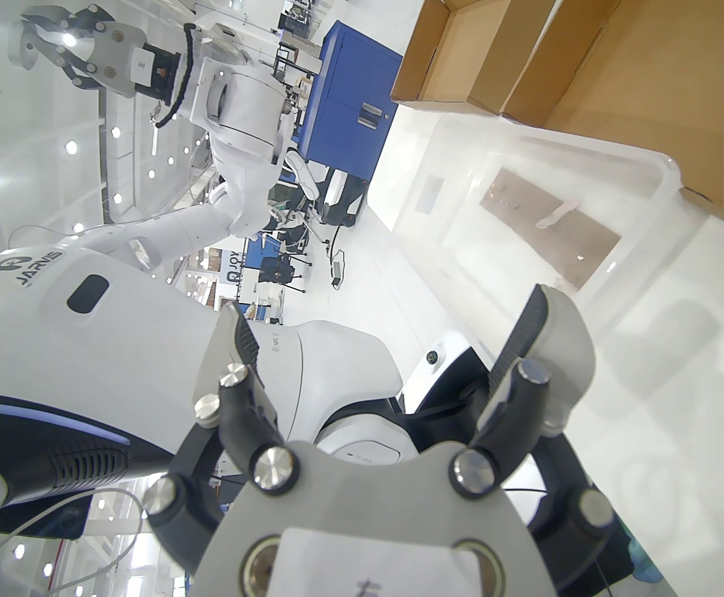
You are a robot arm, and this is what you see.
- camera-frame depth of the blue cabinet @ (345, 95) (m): 1.25
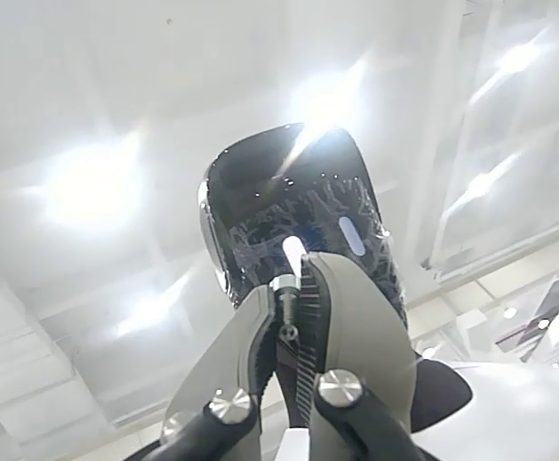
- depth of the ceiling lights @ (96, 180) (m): 3.54
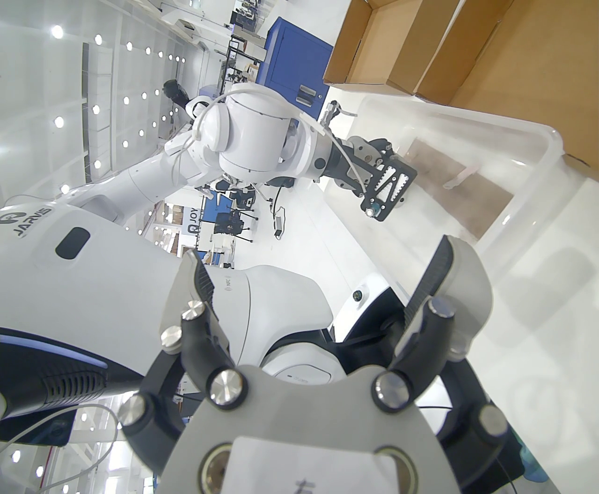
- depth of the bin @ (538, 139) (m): 0.16
